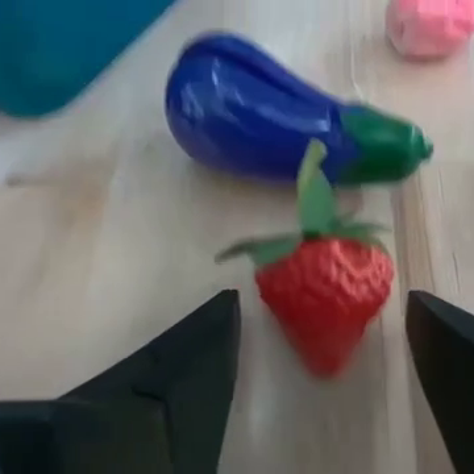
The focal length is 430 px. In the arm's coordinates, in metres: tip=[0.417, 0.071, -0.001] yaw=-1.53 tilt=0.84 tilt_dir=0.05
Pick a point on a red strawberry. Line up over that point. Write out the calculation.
Red strawberry: at (324, 292)
Where the gripper would land: (335, 308)
Offset right in the picture: about -0.003 m
Offset up in the picture: about -0.001 m
Picture right, in the arm's axes = (cos(yaw), sin(yaw)) = (cos(-1.53), sin(-1.53)) = (0.041, -0.999)
Picture up, in the arm's axes = (-sin(yaw), cos(yaw)) = (0.999, 0.041)
Move = offset right * picture right + offset up * picture up = -0.003 * (0.041, -0.999) + (-0.001) * (0.999, 0.041) = (-0.001, 0.003) m
New position = tip + move = (0.417, 0.071) + (-0.001, 0.003) = (0.416, 0.074) m
Distance to move = sqrt((-0.001)^2 + 0.003^2) = 0.003 m
Lined up before the move (within 0.02 m)? 0.003 < 0.02, so yes
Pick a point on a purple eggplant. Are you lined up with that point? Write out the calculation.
Purple eggplant: at (257, 121)
Where the gripper would land: (335, 308)
Offset right in the picture: about -0.020 m
Offset up in the picture: about 0.044 m
Picture right, in the arm's axes = (cos(yaw), sin(yaw)) = (cos(-1.53), sin(-1.53)) = (0.041, -0.999)
Picture up, in the arm's axes = (-sin(yaw), cos(yaw)) = (0.999, 0.041)
Move = offset right * picture right + offset up * picture up = -0.020 * (0.041, -0.999) + 0.044 * (0.999, 0.041) = (0.043, 0.022) m
New position = tip + move = (0.417, 0.071) + (0.043, 0.022) = (0.460, 0.093) m
Distance to move = sqrt(0.043^2 + 0.022^2) = 0.048 m
Lined up (within 0.02 m)? 0.048 >= 0.02, so no
